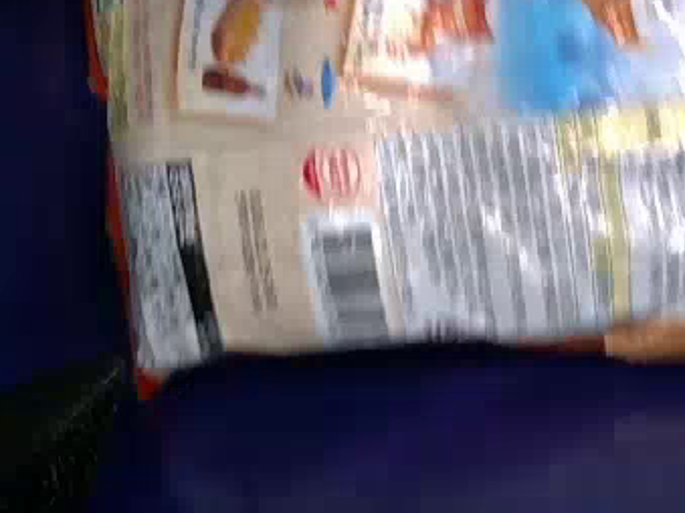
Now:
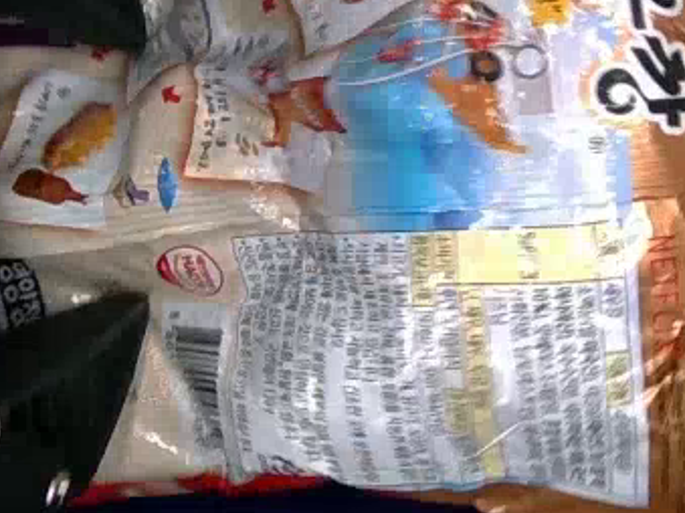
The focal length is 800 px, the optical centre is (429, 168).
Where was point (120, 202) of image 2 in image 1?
[297, 94]
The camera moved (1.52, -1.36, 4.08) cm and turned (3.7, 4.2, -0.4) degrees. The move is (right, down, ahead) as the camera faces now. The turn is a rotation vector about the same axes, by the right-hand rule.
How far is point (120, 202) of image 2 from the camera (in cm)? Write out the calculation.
In image 1: (297, 94)
Lens distortion: small
Without the rotation = (297, 94) rotated by (-3.7, -4.2, 0.4) degrees = (237, 144)
Shift in x = 237 − 120 = 117 px
Pixels from centre = 237 − 429 = -192 px
Depth = (focal length × move right − pixels from centre × move ahead) ÷ shift = (800 × 1.52 − (-192) × 4.08) ÷ 117 = (1216 − (-783.36)) ÷ 117 = 1999.36 ÷ 117 = 17.1 cm
